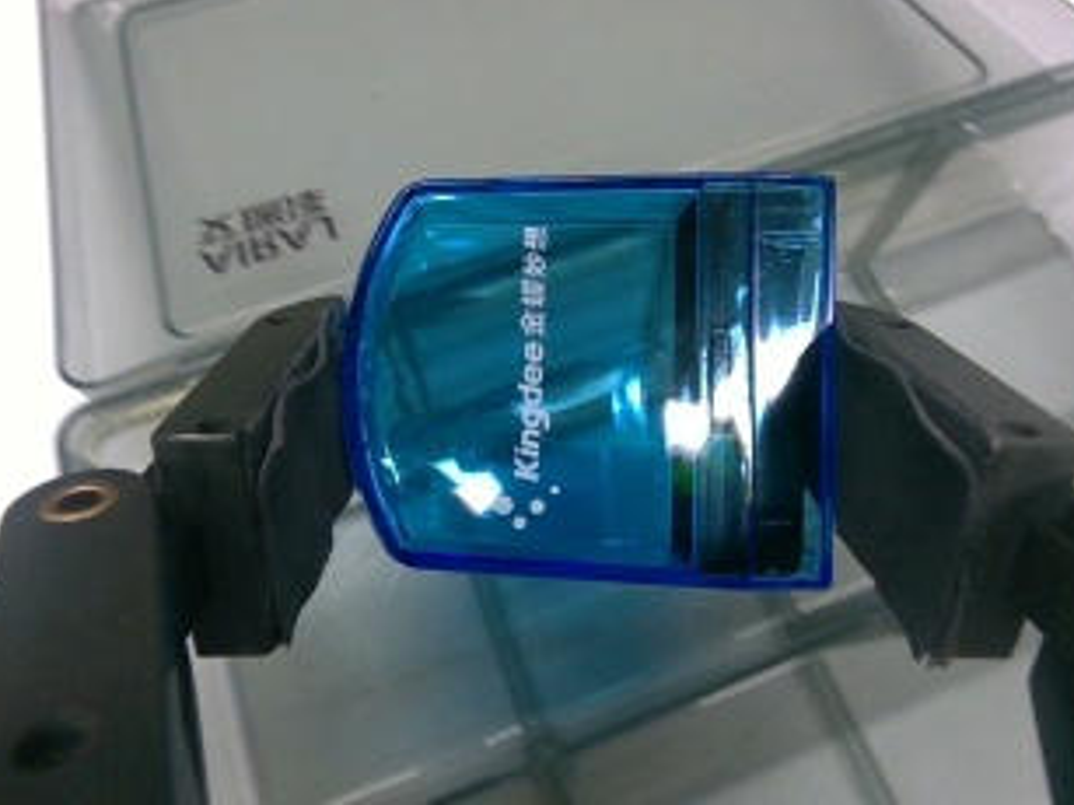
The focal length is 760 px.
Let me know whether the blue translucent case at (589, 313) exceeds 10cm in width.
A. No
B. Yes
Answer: A
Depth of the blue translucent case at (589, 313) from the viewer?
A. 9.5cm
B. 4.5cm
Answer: A
